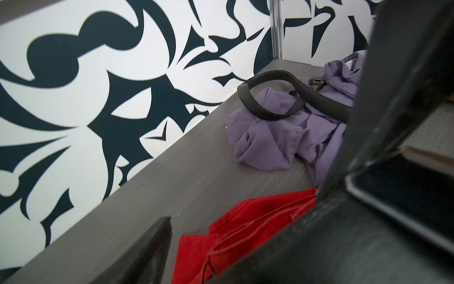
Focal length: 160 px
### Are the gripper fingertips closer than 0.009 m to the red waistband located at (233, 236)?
No

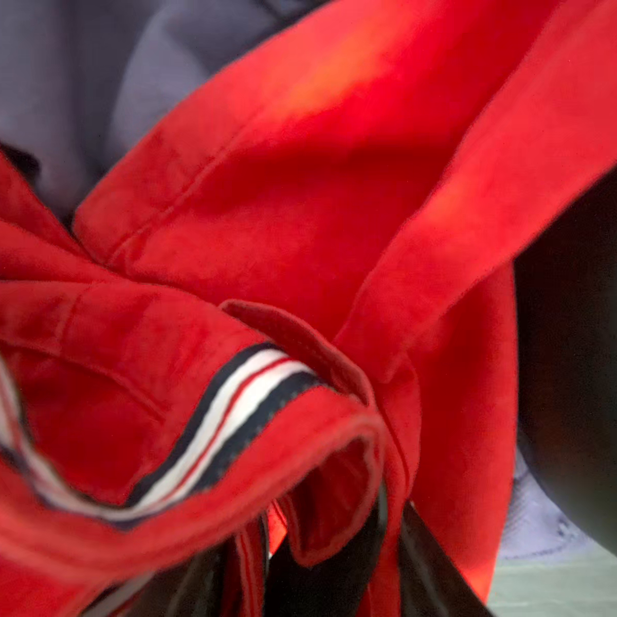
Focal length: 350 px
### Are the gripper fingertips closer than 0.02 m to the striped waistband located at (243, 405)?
No

